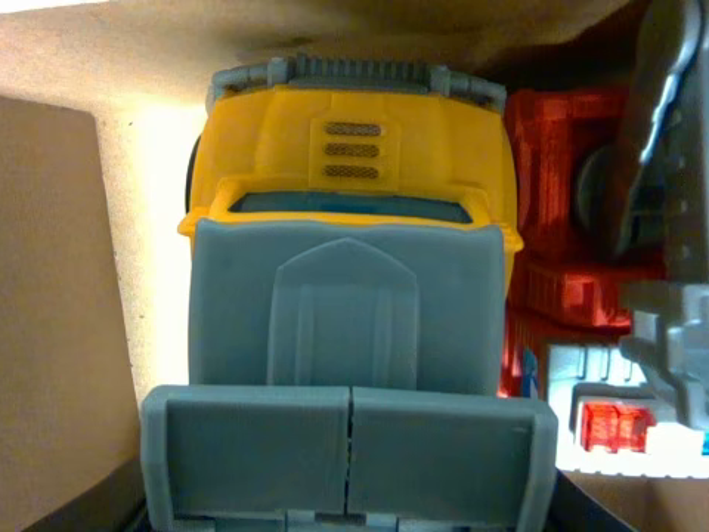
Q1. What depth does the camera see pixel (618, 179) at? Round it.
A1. approximately 9cm

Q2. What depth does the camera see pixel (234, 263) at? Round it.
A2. approximately 7cm

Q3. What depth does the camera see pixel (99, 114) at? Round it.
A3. approximately 16cm

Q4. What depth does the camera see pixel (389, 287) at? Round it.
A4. approximately 7cm

